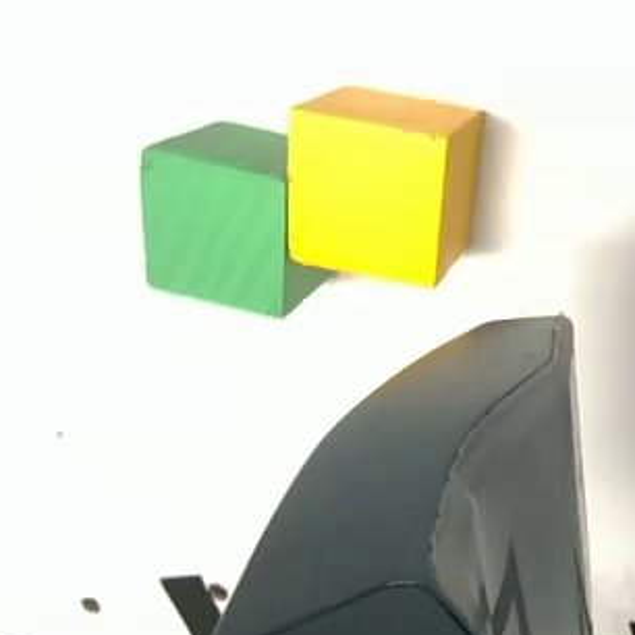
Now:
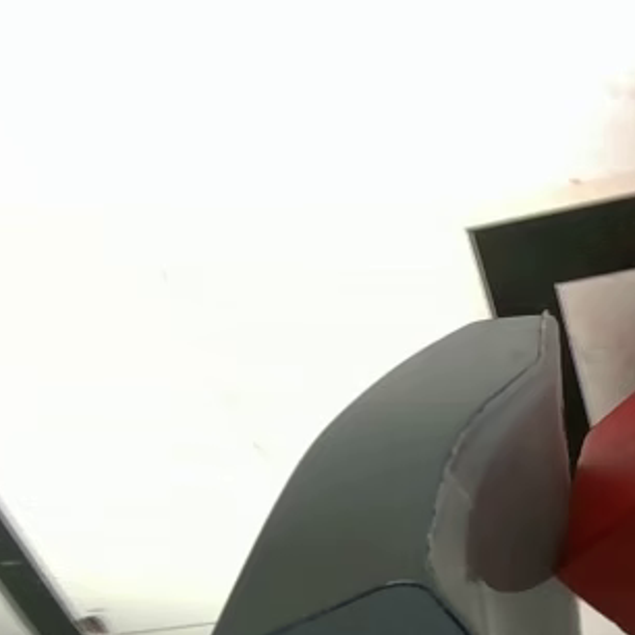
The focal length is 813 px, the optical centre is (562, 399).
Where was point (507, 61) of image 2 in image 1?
out of view
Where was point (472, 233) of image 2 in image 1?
[631, 623]
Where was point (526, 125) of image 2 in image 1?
out of view
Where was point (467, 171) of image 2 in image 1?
[633, 594]
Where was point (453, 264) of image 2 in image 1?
out of view
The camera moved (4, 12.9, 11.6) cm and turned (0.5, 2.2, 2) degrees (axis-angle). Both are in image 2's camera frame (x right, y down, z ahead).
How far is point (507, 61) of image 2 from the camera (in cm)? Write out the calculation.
In image 1: out of view, so can't triangulate
Depth by eye ≈ 17.8 cm
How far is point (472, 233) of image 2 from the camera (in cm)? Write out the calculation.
In image 1: (631, 623)
Lens distortion: small
Corrected for the turn = (631, 623) rotated by (-0.5, -2.2, -2) degrees = (608, 628)
Disparity in y = 628 - 233 = 395 px
Pixels from centre = 628 - 399 = 229 px
Depth = (focal length * move down - pixels from centre * move ahead) / disparity = (813 * 12.9 - 229 * 11.6) / 395 = (10487.7 - 2656.4) / 395 = 7831.3 / 395 = 19.8 cm
